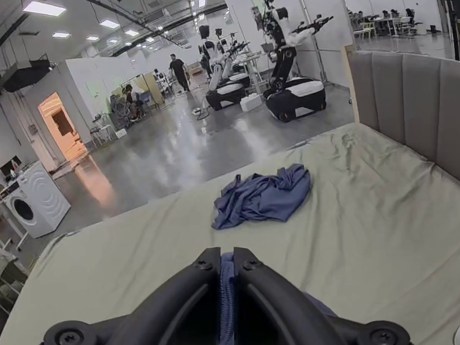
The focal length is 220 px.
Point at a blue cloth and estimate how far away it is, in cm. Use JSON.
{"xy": [261, 196], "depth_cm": 70.6}
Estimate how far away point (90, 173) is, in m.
3.876
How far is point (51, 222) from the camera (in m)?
2.185
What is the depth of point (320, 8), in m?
2.139
